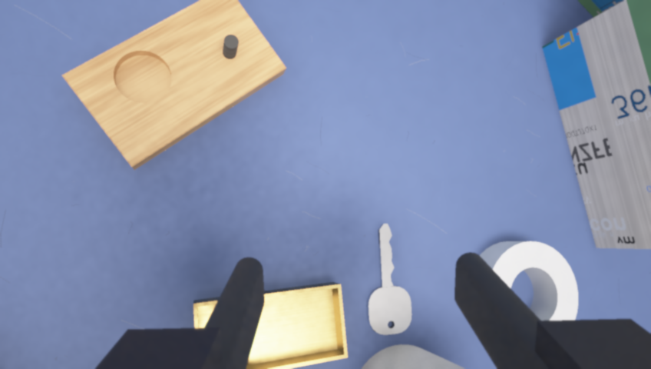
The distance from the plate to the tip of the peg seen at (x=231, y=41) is 0.013 m.
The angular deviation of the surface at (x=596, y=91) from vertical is 0°.
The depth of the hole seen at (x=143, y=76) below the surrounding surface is 0.006 m.
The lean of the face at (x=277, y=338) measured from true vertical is 90°.
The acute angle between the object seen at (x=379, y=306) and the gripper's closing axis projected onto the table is 89°.
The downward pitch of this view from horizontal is 73°.
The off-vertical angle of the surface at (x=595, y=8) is 0°.
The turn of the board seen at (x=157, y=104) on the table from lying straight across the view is 38°.
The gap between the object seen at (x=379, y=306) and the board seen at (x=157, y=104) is 0.098 m.
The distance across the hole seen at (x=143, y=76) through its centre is 0.026 m.
